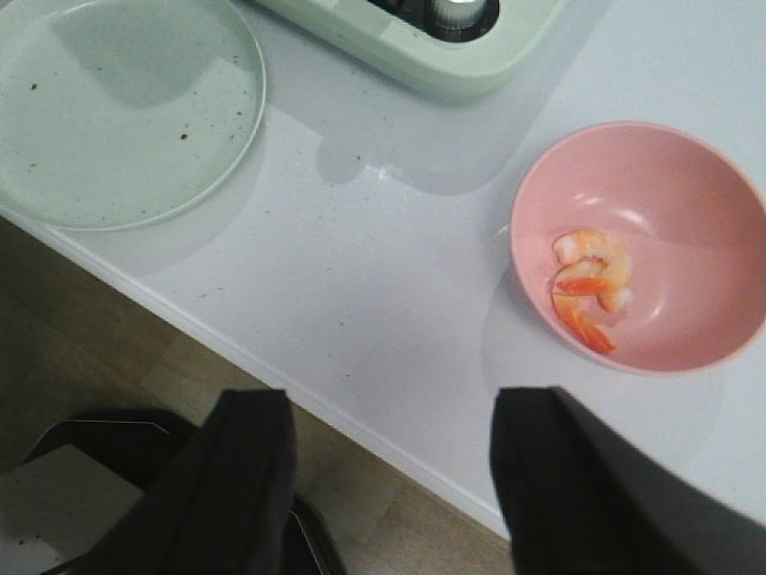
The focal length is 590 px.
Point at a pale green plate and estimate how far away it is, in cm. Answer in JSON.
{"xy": [132, 98], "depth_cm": 37.1}
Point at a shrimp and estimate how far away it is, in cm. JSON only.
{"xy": [567, 306], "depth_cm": 32.7}
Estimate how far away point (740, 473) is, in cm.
31.9
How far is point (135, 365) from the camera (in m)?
1.091
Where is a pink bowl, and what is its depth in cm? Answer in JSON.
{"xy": [648, 185], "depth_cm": 33.5}
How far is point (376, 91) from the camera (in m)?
0.384
